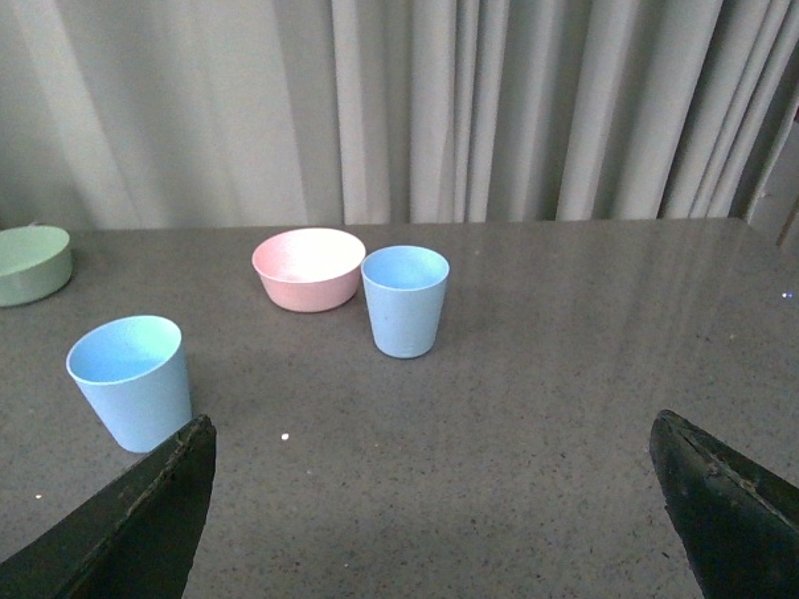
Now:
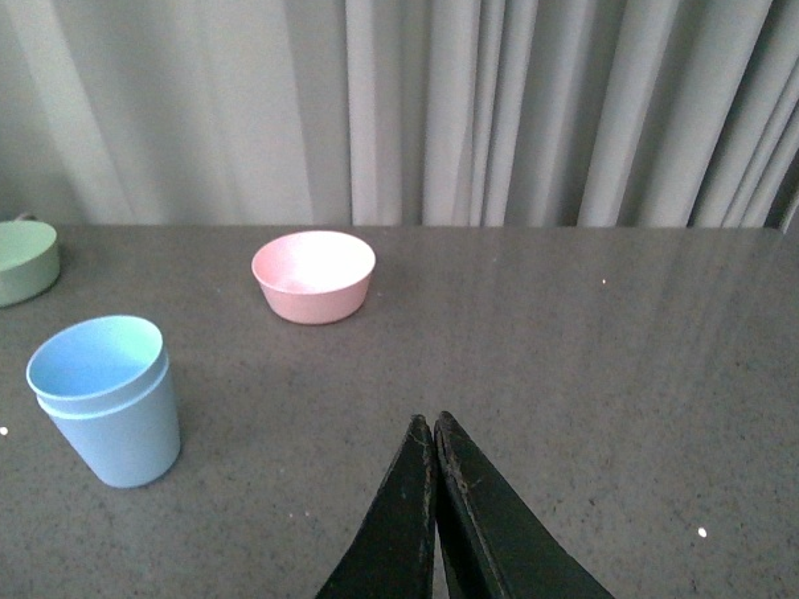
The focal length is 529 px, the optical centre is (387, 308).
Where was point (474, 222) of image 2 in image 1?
[458, 219]
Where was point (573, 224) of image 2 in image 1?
[551, 217]
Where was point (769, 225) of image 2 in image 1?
[733, 215]
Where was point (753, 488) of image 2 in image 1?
hidden
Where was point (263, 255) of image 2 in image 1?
[262, 251]
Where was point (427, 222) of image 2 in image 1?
[414, 220]
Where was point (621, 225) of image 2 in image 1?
[595, 217]
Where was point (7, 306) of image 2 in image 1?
[24, 303]
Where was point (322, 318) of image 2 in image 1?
[317, 306]
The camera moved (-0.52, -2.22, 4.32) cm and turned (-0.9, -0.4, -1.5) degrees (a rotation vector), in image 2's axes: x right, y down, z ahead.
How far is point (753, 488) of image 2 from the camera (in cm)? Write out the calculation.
Same point in image 1: hidden, so can't triangulate
Depth by eye ≈ 35.5 cm
